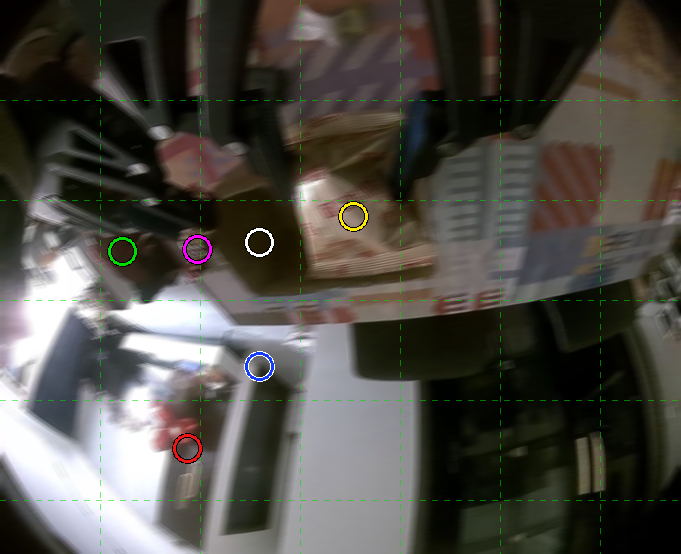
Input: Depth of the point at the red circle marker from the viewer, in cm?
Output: 172.4 centimeters.
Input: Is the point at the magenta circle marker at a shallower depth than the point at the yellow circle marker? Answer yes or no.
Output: No.
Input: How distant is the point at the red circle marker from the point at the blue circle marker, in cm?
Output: 128.0 centimeters.
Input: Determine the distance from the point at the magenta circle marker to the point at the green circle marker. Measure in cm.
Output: 58.6 centimeters.
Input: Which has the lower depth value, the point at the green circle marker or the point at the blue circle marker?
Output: The point at the green circle marker.
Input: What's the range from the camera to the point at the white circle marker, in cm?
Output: 36.4 centimeters.
